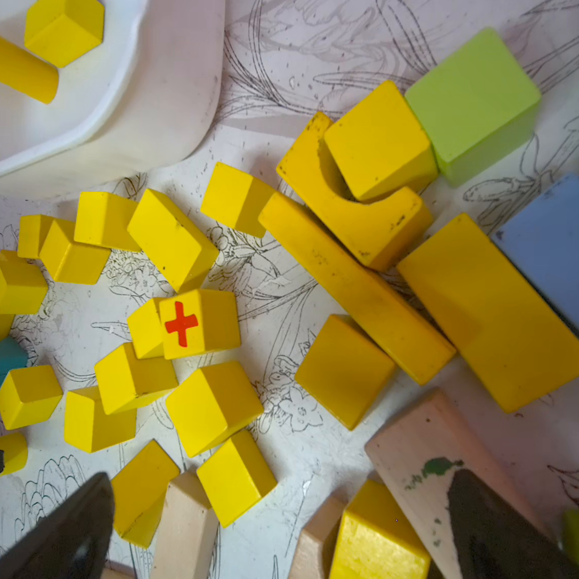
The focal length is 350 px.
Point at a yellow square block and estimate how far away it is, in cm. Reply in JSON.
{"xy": [235, 475], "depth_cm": 16.9}
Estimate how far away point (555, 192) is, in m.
0.111
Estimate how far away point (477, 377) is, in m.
0.133
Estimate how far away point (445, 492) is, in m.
0.110
